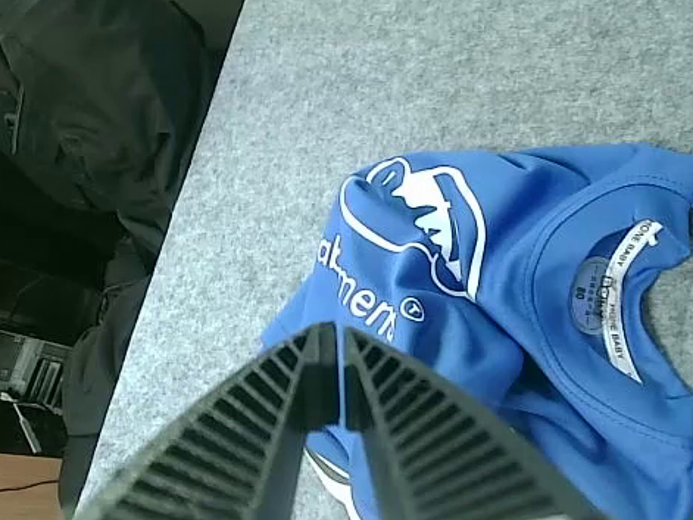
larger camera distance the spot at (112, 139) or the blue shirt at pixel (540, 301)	spot at (112, 139)
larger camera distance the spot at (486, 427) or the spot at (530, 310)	spot at (530, 310)
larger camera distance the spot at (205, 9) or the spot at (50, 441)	spot at (50, 441)
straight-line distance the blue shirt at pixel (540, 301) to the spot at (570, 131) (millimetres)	111
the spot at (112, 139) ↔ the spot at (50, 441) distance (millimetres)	1079
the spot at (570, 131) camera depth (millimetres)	369
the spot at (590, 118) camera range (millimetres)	365
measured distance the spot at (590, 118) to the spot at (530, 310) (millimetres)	124
